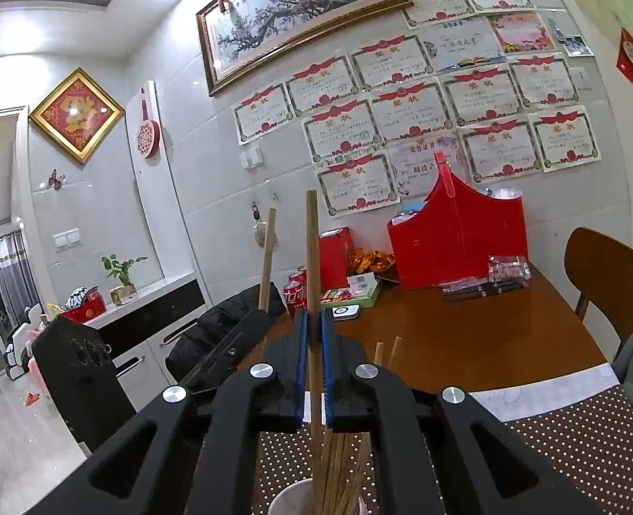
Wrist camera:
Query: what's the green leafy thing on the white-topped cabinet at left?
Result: a small potted plant
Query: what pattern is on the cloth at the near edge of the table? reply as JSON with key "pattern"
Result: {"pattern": "polka dots"}
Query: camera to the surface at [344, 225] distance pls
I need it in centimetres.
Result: About 105.3cm.
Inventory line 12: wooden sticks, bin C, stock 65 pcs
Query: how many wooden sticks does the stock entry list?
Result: 65 pcs
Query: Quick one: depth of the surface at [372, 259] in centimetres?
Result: About 92.7cm.
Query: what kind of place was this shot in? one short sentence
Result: It looks like a dining area in a home.
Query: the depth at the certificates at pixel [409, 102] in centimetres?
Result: About 81.6cm.
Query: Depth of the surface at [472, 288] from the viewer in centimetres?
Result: About 66.2cm.
